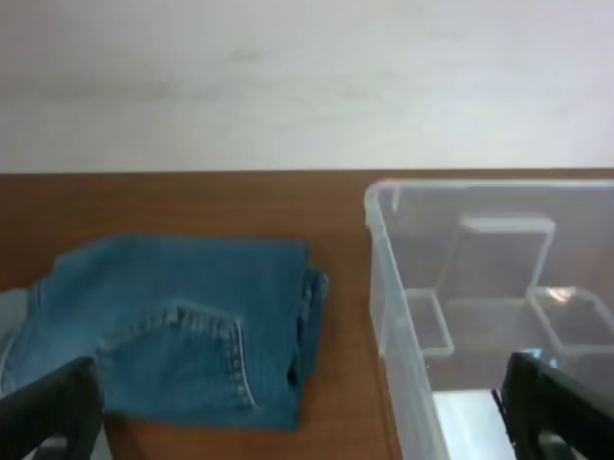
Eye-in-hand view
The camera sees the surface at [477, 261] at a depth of 40.1 cm.
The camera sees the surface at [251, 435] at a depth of 33.0 cm.
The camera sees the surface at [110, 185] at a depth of 60.5 cm.
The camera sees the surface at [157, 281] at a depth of 38.3 cm.
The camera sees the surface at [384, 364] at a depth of 38.2 cm.
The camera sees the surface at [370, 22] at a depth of 51.9 cm.
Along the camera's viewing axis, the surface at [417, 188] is 36.3 cm out.
